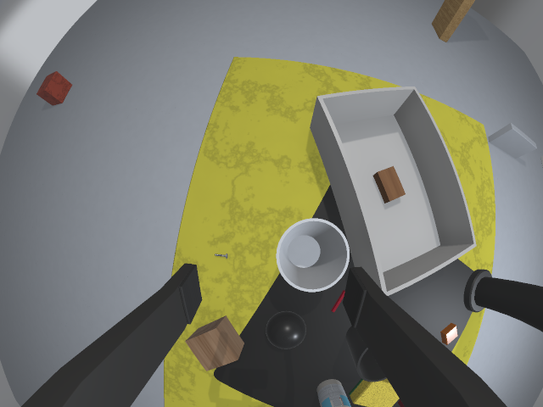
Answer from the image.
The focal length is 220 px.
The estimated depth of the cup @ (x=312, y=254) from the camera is 30.8cm.
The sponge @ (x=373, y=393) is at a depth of 23.2cm.
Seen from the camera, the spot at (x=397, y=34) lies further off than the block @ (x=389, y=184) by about 87.9cm.
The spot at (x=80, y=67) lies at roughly 133.1cm from the camera.
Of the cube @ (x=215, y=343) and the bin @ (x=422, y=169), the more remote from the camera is the bin.
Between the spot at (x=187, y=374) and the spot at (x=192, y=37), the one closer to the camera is the spot at (x=187, y=374).
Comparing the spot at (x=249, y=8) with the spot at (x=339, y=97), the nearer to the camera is the spot at (x=339, y=97).
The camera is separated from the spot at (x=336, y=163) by 27.5cm.
